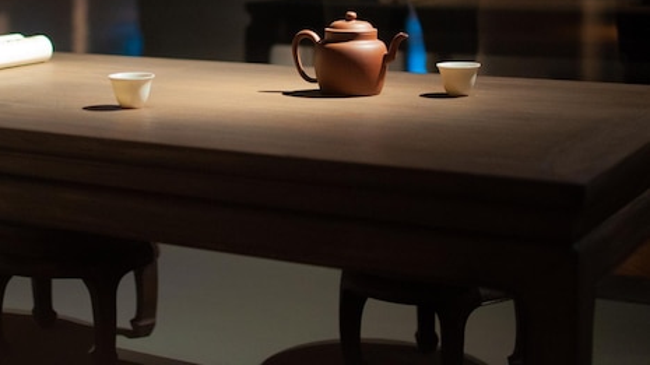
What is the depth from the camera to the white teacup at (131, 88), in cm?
192.2
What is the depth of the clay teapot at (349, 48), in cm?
202.0
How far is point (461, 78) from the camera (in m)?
2.033
